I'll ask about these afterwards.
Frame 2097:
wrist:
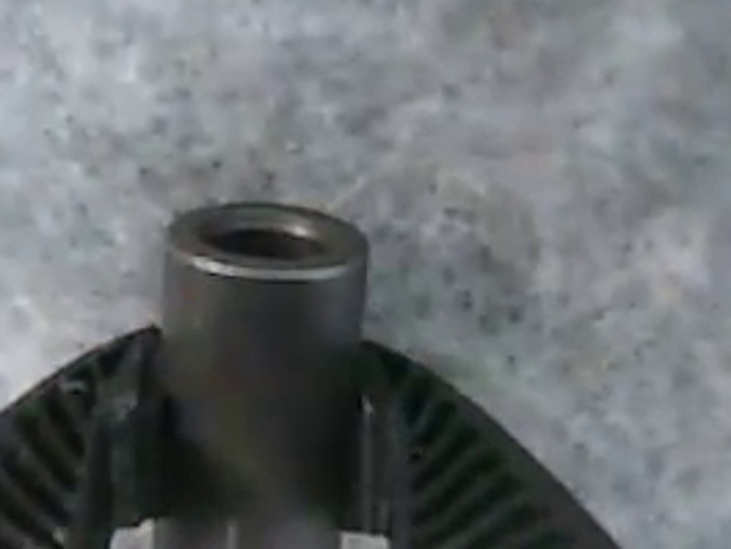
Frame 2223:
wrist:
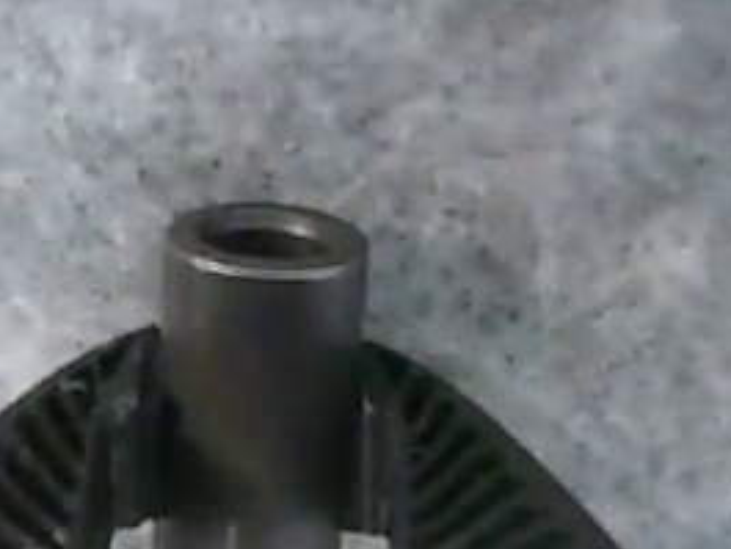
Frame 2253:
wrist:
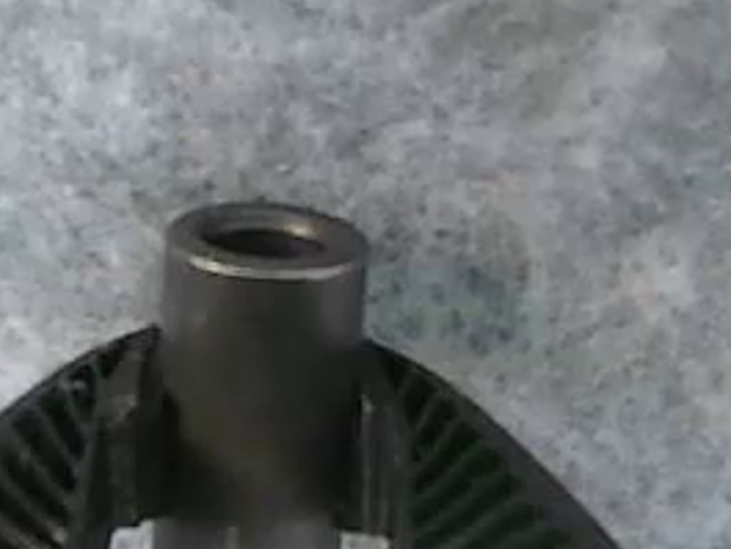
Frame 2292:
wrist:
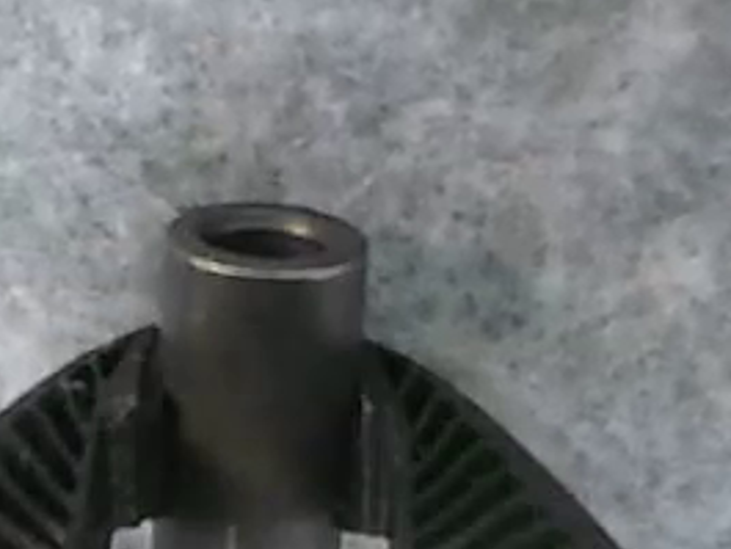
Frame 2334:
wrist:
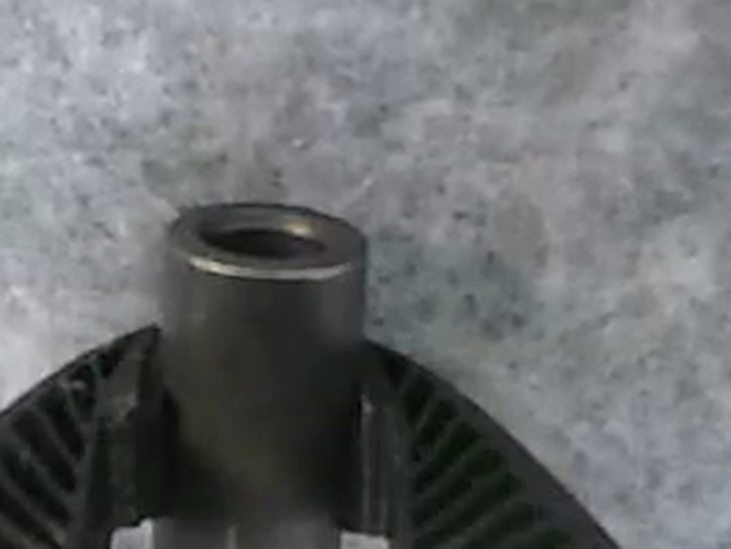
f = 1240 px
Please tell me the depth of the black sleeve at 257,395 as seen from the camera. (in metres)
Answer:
~0.110 m.
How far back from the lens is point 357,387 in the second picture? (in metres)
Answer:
~0.118 m.
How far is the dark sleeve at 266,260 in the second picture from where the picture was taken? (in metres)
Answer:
~0.107 m.
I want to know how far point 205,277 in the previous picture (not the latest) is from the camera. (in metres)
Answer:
~0.106 m.
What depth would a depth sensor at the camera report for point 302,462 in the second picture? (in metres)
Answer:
~0.114 m.
